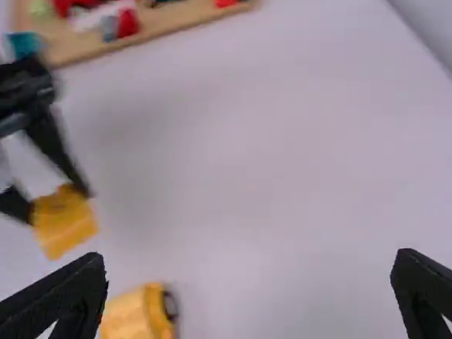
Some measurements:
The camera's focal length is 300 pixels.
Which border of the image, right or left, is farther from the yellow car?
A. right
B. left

A

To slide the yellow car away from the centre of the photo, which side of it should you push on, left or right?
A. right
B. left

A

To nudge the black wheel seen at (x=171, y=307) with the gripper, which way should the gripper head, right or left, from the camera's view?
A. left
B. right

A

